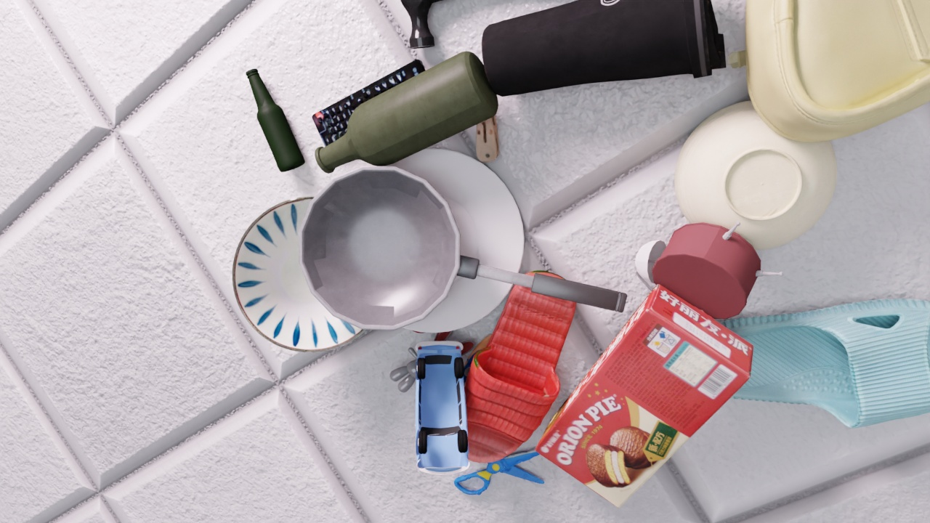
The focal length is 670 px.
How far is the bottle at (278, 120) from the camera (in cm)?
79.3
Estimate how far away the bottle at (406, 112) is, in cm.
70.9
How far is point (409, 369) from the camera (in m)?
0.789
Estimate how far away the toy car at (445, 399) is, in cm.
73.9
